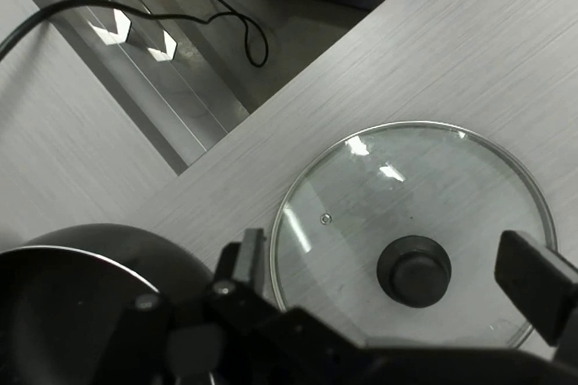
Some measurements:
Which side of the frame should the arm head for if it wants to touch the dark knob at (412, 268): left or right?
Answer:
right
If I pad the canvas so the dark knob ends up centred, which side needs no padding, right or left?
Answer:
left
